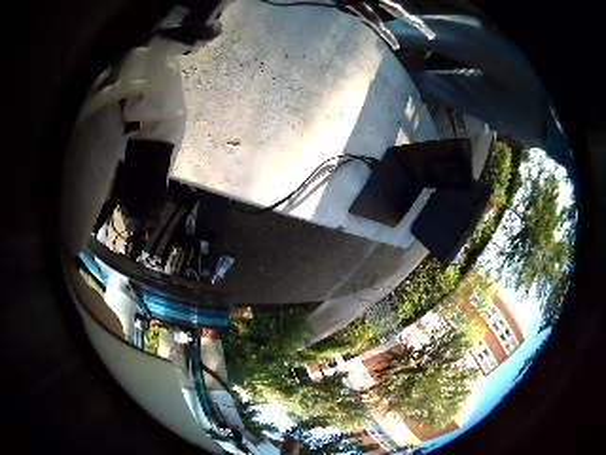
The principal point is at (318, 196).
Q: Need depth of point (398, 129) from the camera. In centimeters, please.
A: About 37.8 centimeters
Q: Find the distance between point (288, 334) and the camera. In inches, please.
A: About 58.0 inches
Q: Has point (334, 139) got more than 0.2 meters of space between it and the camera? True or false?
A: True
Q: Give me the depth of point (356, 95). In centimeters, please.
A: About 28.4 centimeters
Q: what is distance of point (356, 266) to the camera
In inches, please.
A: About 70.3 inches
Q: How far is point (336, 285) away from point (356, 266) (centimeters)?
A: About 41.5 centimeters
